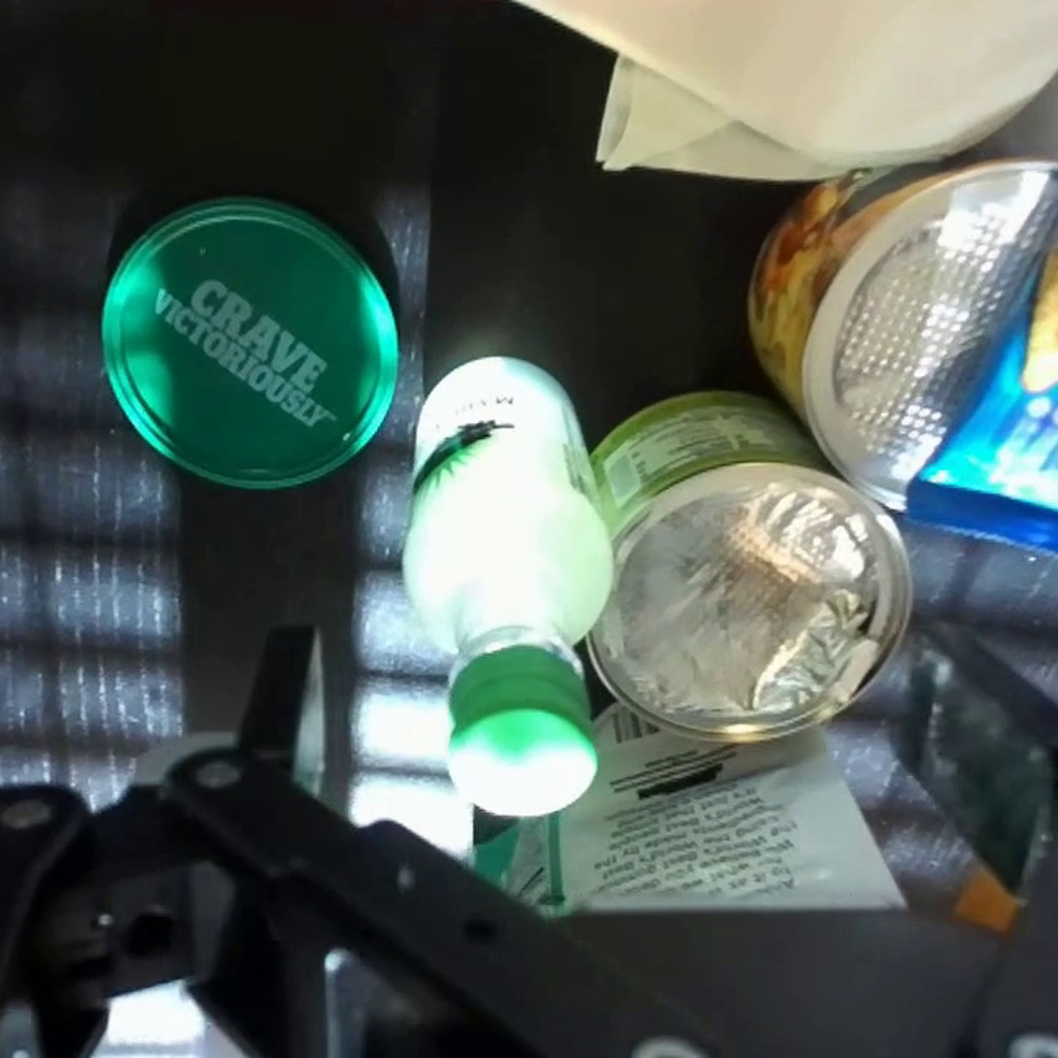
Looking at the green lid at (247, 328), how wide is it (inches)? 3.4in
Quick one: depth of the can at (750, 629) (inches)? 11.4in
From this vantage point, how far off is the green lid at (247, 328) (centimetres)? 31.6cm
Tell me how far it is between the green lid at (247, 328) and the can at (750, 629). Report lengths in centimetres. 16.6cm
